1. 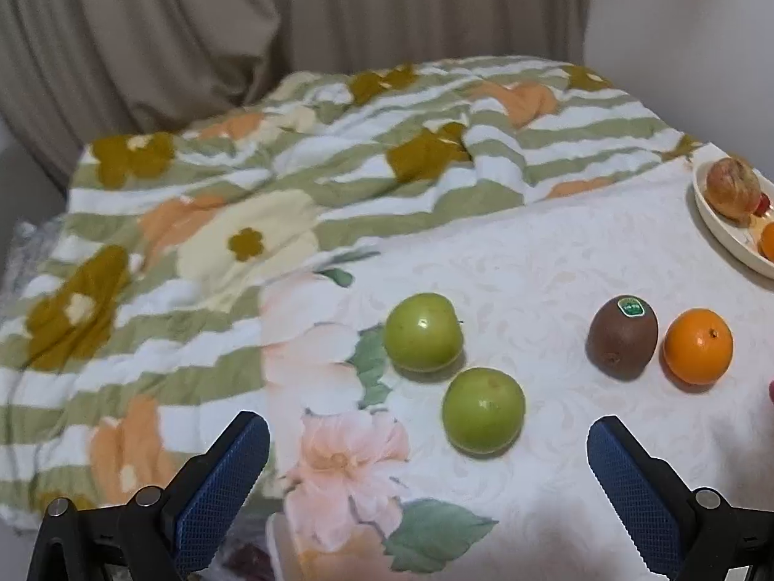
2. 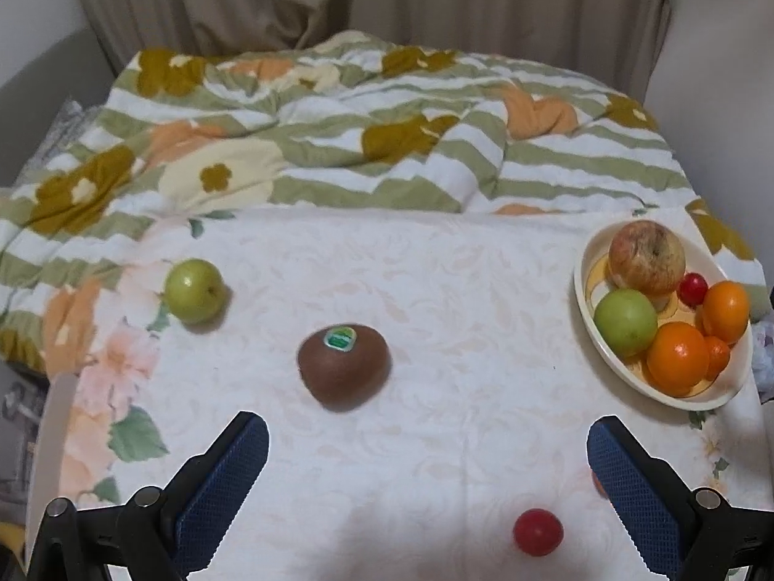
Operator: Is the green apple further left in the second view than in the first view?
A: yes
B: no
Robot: A
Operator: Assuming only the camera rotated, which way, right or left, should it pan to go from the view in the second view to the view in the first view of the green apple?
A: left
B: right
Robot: A
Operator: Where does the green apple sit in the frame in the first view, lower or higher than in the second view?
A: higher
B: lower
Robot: B
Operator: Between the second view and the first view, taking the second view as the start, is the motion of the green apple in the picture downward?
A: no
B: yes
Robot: B
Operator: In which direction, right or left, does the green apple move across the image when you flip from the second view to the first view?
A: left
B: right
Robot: B
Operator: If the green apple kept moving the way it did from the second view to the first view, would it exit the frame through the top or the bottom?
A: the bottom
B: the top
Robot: A
